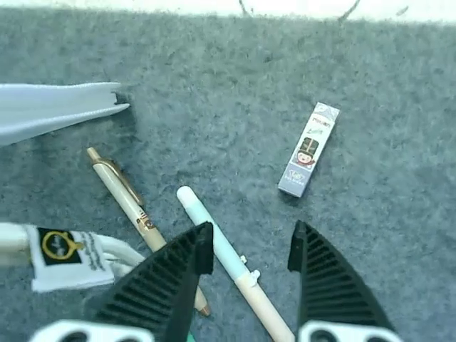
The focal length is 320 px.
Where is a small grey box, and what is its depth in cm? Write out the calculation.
Location: (307, 153)
Opposite edges: (288, 193), (329, 105)
Size in pixels = √((329 - 288)² + (193 - 105)²) = 97 px
Physical size ≈ 6.1 cm
Distance = focal length · physical size / size in pixels = 320 · 6.1 / 97 = 20.1 cm
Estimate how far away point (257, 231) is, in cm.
21.6
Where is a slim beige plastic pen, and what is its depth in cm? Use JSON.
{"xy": [122, 192], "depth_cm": 22.7}
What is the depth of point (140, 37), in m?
0.248
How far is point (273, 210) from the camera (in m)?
0.216
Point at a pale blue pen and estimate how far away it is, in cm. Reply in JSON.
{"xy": [196, 211], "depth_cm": 21.5}
